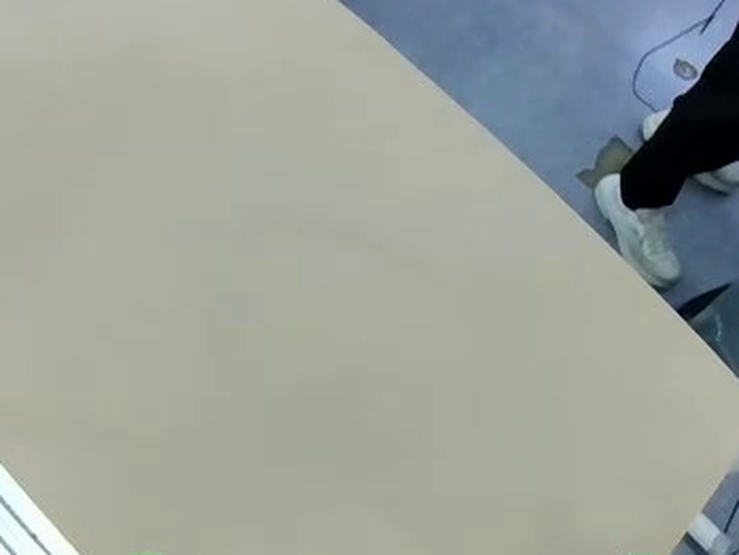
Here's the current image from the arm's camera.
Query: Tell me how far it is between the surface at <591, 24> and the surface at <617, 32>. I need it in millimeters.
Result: Approx. 81 millimeters
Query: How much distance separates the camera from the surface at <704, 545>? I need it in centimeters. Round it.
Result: Approx. 157 centimeters
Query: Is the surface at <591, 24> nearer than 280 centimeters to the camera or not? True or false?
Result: True
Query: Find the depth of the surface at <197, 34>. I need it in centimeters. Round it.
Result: Approx. 82 centimeters
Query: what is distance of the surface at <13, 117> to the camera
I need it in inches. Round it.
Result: Approx. 30 inches
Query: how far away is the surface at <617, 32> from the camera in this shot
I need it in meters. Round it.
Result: Approx. 2.13 meters
